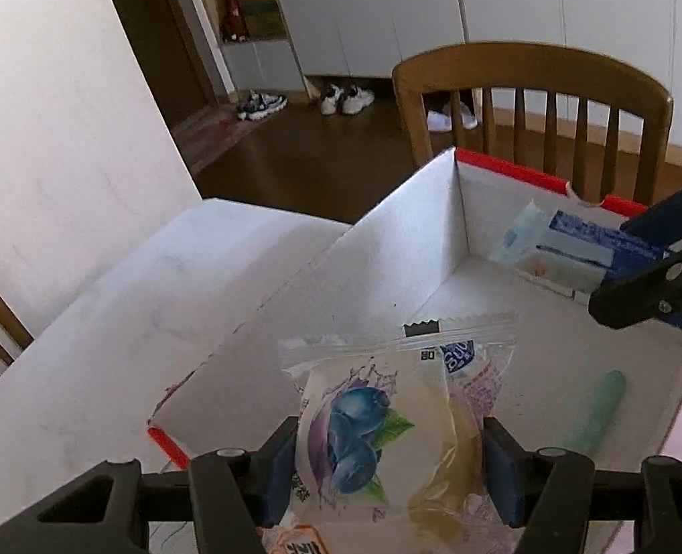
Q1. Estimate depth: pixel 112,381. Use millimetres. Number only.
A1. 337

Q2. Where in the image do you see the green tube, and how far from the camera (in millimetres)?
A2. 597,412, 231mm

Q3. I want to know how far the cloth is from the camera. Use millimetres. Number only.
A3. not found

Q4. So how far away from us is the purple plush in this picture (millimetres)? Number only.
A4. purple plush not found

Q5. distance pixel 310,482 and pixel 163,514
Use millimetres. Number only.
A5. 45

